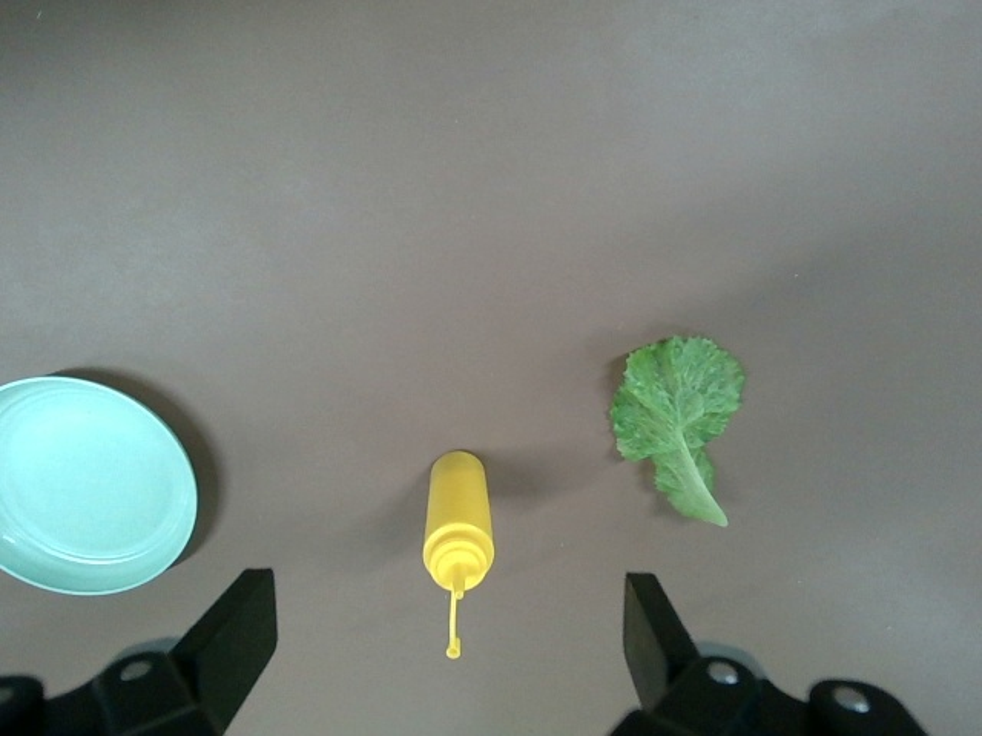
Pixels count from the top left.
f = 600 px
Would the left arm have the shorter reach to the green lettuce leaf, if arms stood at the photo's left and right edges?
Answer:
No
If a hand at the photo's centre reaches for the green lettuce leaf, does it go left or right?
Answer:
Right
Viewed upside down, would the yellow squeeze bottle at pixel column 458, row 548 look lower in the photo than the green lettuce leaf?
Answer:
No
